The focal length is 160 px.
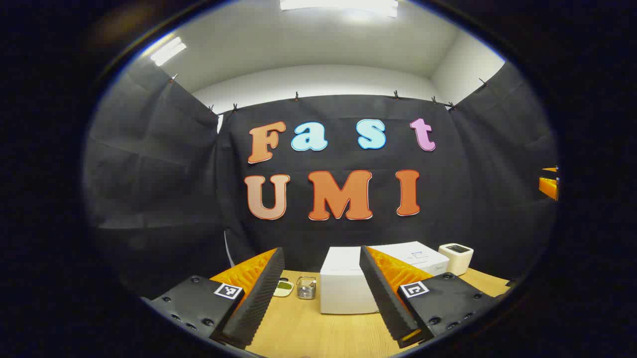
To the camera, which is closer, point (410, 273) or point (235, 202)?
point (410, 273)

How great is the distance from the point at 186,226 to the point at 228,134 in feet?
2.728

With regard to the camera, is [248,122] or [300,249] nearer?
[300,249]

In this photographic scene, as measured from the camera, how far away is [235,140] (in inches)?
40.81

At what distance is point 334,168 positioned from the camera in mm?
932

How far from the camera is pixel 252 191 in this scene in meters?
0.960

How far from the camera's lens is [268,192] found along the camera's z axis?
94.5cm

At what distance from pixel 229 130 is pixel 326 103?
795mm

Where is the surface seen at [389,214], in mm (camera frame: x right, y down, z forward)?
(414, 221, 843)

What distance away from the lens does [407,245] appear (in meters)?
0.561

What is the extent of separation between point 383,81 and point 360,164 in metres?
1.880

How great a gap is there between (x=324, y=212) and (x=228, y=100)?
2578 millimetres

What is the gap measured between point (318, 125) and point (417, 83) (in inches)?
74.05

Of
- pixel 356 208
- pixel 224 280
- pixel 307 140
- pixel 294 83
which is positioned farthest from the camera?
pixel 294 83

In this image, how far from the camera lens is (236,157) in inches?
40.34

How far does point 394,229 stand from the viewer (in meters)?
0.809

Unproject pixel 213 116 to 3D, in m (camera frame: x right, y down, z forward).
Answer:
(-0.857, -0.598, 0.992)

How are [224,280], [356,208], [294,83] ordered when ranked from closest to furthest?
[224,280], [356,208], [294,83]

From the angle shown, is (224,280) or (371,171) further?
(371,171)

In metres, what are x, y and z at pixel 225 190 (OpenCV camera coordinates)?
(-0.647, 0.076, 0.978)

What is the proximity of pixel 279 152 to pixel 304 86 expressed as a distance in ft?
5.612

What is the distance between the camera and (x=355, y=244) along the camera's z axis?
855 mm

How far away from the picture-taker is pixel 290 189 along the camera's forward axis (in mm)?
933
